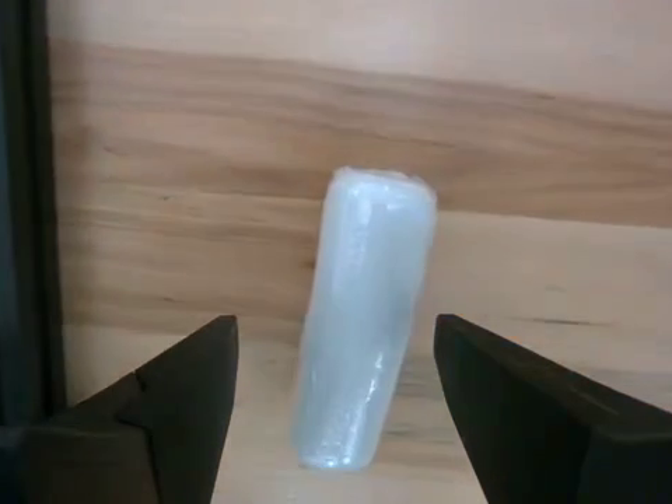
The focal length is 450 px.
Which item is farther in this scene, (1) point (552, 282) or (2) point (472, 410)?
(1) point (552, 282)

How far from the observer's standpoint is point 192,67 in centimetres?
11.2

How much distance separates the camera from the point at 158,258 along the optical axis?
0.125 m

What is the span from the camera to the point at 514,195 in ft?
0.404

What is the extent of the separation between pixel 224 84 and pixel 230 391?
75 mm

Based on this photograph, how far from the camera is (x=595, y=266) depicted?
5.08 inches

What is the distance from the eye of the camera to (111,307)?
0.420 ft

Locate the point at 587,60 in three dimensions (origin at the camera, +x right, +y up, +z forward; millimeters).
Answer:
(61, 47, 115)

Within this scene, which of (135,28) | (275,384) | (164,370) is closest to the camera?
(164,370)

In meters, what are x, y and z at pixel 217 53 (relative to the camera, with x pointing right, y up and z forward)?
(-0.030, 0.050, 0.111)

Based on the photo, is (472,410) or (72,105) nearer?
(472,410)

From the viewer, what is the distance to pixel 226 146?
0.117 meters

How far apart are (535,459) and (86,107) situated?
0.126 metres

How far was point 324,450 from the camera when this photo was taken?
4.66 inches

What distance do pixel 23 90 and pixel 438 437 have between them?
0.152 metres

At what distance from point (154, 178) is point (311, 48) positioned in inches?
2.08

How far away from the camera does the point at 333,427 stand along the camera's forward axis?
0.381 feet

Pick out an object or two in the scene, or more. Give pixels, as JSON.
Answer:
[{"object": "white cylinder", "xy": [361, 315]}]
